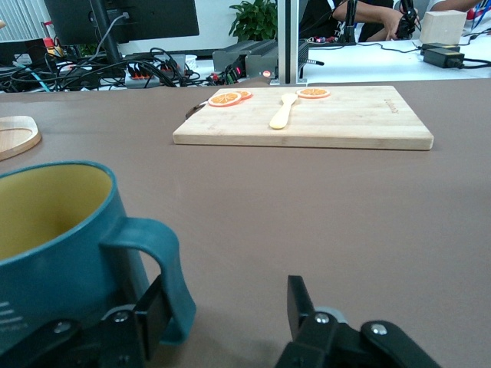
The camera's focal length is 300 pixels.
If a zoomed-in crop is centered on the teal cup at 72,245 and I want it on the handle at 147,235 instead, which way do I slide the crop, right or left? Right.
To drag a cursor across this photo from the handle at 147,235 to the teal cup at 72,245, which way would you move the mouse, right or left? Left.
